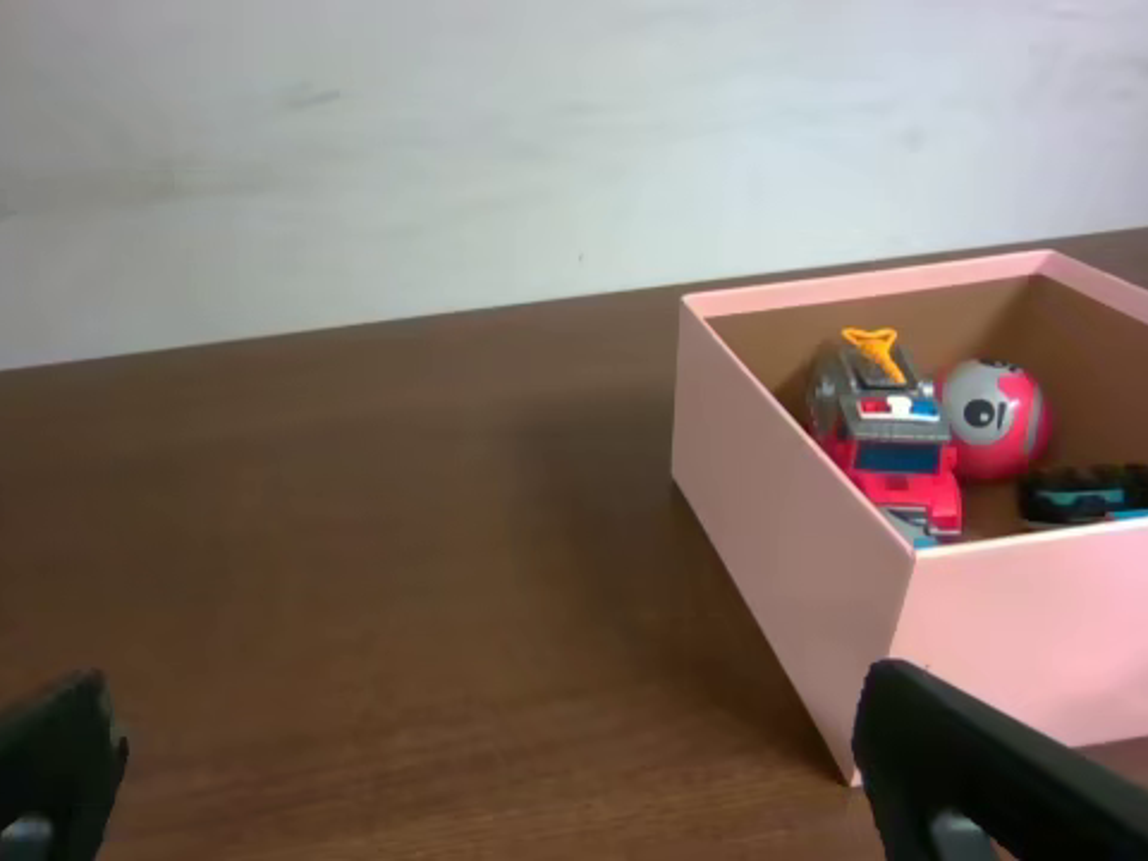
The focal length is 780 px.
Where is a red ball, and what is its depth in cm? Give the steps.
Position in the image: (988, 393)
Opposite edges: (984, 362), (1011, 476)
Size in the image = sqrt((1011 - 984)^2 + (476 - 362)^2) = 117 px
True size: about 5.6 cm
Distance = focal length * true size / size in the image = 780 * 5.6 / 117 = 37.3 cm
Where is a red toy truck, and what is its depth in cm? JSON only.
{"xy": [871, 405], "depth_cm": 32.8}
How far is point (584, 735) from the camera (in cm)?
28.6
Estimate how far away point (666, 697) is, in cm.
29.6
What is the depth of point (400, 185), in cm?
57.1
